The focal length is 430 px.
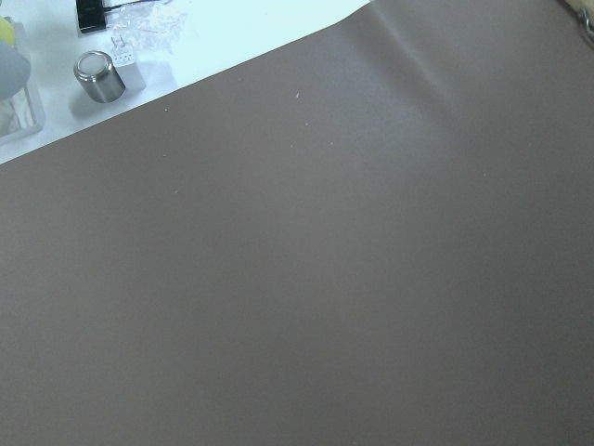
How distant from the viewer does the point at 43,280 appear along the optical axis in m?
0.451

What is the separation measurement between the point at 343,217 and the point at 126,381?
276 mm

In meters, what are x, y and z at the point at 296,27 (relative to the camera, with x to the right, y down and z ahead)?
(-0.001, -0.277, 0.603)

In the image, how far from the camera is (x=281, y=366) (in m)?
0.423

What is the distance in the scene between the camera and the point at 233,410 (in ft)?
1.343

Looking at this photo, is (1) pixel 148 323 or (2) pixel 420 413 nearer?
(2) pixel 420 413

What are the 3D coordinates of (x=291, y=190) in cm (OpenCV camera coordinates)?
(-0.6, -3.9, 48.9)

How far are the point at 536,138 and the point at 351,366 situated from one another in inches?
13.75

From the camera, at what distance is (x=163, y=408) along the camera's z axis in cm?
40.9

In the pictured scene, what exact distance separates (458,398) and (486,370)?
0.041 meters

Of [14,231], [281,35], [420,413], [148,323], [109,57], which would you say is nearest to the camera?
[420,413]

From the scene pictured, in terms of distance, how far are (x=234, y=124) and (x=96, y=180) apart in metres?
0.171

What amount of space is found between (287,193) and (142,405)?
10.21 inches

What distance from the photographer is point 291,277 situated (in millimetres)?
454

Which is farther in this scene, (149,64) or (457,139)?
(149,64)

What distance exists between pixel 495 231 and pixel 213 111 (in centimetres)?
35.4

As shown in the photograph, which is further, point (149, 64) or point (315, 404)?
point (149, 64)

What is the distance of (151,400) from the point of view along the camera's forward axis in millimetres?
412

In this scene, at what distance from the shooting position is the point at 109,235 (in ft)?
1.537

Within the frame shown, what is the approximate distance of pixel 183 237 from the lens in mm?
469

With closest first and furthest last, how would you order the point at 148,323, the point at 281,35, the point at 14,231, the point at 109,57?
the point at 148,323 → the point at 14,231 → the point at 109,57 → the point at 281,35

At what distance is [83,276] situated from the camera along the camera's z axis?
453 millimetres

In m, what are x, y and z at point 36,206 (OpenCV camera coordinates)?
(-0.290, -0.021, 0.479)
